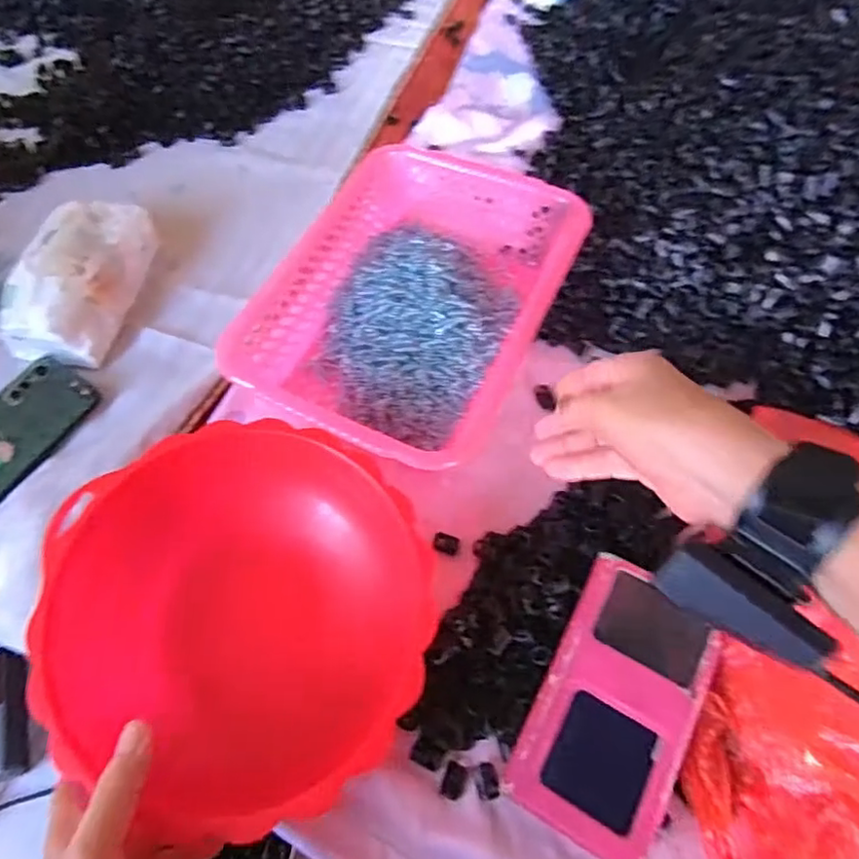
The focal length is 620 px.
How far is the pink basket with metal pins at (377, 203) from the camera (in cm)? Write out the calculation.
Endpoints: (474, 160), (336, 435)
True size ≈ 27.2 cm
Size in pixels = √((474 - 336)² + (435 - 160)²) = 308 px
Distance from the camera = focal length × true size / size in pixels = 620 × 27.2 / 308 = 54.8 cm
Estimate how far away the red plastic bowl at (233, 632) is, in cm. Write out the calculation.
Endpoints: (233, 420), (233, 844)
True size ≈ 28.5 cm
Size in pixels = 844 - 420 = 424 px
Distance from the camera = focal length × true size / size in pixels = 620 × 28.5 / 424 = 41.7 cm
